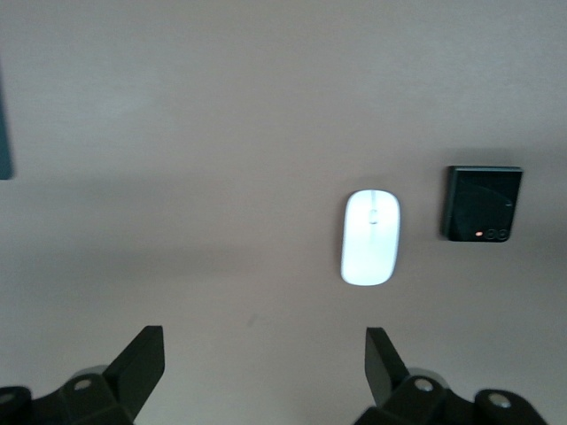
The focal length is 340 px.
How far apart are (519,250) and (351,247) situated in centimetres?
20.1

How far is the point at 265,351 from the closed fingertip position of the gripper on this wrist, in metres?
0.294

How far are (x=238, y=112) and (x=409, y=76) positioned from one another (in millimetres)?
180

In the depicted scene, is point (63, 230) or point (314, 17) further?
point (63, 230)

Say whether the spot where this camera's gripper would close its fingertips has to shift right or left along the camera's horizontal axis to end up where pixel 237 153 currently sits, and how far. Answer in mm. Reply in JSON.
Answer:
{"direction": "left", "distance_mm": 42}

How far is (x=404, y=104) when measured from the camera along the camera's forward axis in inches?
14.04

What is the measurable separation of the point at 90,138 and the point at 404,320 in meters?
0.420

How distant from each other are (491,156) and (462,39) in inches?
4.90

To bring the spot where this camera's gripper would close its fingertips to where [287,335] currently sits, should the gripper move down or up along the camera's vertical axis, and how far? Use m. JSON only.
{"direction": "down", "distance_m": 0.086}

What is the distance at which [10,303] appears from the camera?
1.399 ft

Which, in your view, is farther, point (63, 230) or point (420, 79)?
point (63, 230)

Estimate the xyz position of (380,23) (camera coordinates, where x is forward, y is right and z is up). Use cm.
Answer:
(33.8, 9.3, 19.1)

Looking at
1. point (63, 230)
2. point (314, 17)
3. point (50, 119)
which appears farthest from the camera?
point (63, 230)

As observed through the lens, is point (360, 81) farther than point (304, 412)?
No

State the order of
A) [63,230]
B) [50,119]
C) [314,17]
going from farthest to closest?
[63,230], [50,119], [314,17]

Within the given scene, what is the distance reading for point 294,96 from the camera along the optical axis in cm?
35.7

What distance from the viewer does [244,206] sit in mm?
388

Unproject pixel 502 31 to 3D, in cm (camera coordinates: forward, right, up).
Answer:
(33.8, 21.5, 18.4)

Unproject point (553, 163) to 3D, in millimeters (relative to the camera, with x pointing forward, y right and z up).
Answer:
(369, 290, 58)

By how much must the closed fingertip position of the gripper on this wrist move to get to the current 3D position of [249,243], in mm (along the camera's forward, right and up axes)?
(235, -32, 31)

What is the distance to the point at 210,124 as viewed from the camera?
1.201 feet

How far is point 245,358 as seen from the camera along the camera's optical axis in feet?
1.440

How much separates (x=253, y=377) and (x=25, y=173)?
14.43 inches

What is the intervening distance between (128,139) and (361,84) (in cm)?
25.5

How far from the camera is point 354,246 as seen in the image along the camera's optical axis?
0.374 m

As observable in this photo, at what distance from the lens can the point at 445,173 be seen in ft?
1.227

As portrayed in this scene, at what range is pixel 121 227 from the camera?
1.304 ft
